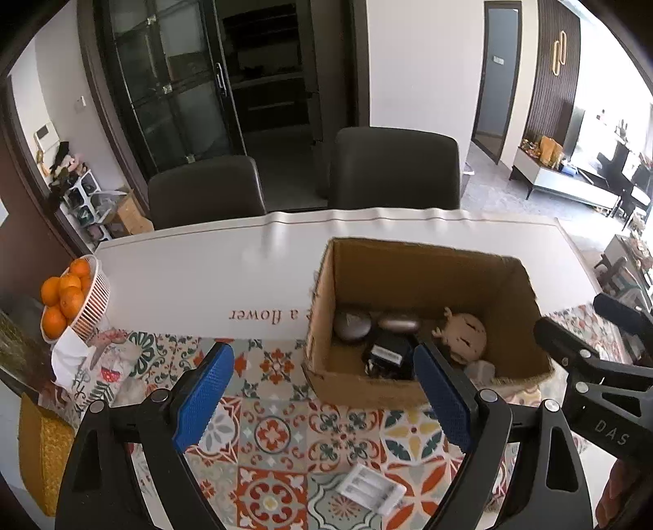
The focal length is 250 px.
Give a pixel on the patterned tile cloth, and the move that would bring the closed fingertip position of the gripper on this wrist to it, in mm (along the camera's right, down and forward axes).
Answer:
[285,440], offset (-50, 178, 146)

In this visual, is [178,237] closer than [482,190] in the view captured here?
Yes

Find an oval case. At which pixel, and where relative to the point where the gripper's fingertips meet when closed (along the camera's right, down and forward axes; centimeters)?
(399,323), offset (10.1, 2.7, 19.1)

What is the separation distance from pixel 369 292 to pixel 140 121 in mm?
1742

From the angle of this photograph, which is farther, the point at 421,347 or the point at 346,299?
the point at 346,299

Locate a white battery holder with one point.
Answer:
(371, 491)

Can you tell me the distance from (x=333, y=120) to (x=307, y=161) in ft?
3.18

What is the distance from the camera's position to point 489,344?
0.945 feet

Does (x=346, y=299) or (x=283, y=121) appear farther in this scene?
(x=283, y=121)

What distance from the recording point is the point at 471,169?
61.79 inches

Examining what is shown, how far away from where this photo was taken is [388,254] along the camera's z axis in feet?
0.89

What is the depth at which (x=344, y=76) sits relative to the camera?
3.413ft

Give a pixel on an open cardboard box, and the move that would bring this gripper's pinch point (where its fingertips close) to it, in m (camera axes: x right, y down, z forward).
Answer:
[408,260], offset (0.095, -0.053, 0.141)

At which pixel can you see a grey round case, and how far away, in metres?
(351, 324), 0.334 metres

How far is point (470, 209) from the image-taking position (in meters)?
1.69

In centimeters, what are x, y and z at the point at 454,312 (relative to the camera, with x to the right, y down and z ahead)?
(19.1, 5.1, 33.0)

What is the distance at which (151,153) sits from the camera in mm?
1244

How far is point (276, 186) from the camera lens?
1967 mm

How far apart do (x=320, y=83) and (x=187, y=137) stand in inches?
34.18

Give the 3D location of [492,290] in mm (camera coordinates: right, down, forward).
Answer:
(226, 18, 280)

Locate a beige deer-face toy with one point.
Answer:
(465,336)

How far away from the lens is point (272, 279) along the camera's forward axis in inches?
17.39

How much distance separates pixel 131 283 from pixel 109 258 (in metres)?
0.20
